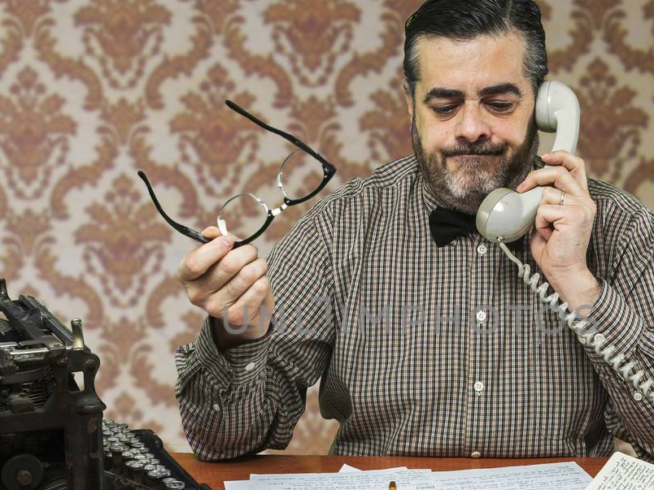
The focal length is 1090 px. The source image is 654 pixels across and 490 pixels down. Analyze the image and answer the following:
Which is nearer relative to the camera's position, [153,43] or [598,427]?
[598,427]

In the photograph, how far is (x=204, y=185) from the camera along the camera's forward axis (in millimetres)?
3118

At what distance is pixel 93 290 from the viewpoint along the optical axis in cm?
317

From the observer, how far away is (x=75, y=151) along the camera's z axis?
313cm

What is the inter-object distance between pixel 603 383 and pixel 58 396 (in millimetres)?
920

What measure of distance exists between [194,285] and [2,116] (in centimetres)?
184

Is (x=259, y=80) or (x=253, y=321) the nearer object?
(x=253, y=321)

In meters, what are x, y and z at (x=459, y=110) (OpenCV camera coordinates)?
(0.23, -0.23, 1.90)

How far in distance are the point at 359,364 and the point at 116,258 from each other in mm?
1379

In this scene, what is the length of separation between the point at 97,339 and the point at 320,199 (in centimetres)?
127

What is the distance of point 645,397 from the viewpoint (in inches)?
66.5

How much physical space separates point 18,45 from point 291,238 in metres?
1.44

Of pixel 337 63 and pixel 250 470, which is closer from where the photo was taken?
pixel 250 470

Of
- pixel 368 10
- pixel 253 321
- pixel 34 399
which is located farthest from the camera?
pixel 368 10

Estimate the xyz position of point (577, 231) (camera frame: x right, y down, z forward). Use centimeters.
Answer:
(40, -2, 170)

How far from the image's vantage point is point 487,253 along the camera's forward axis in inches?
78.1

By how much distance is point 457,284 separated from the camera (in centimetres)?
199

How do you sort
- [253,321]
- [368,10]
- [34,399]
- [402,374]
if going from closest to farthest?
[34,399] → [253,321] → [402,374] → [368,10]

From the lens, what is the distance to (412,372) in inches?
75.9

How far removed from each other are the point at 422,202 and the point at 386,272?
0.51 ft

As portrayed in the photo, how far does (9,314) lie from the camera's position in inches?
57.5

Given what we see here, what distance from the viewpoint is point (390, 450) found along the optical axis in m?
1.95

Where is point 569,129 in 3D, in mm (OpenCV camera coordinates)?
(423, -201, 1886)
